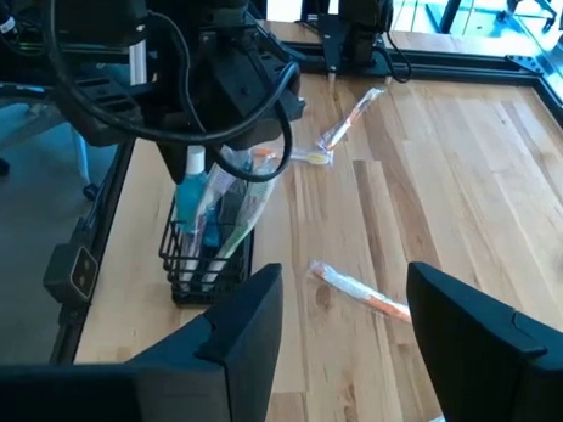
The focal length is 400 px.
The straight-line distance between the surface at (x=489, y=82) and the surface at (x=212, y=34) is 67.6 cm.
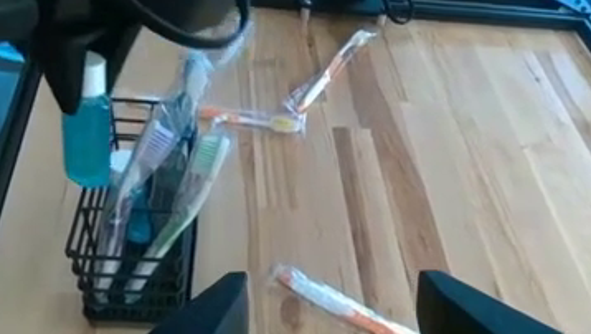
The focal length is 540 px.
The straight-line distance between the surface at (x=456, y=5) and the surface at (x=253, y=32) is 30.6 cm.
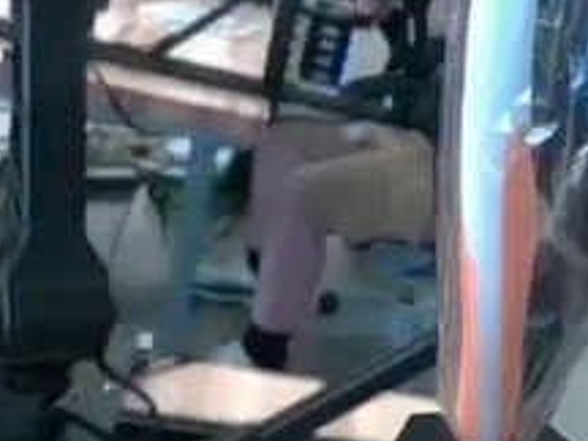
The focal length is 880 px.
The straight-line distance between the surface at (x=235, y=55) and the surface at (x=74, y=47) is 136.5 cm.
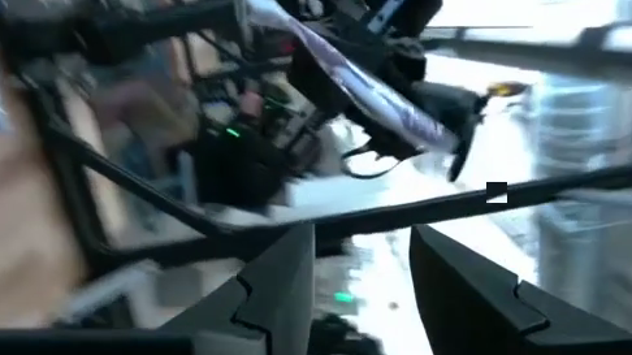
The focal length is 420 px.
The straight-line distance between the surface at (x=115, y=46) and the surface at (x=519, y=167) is 310.4 cm.
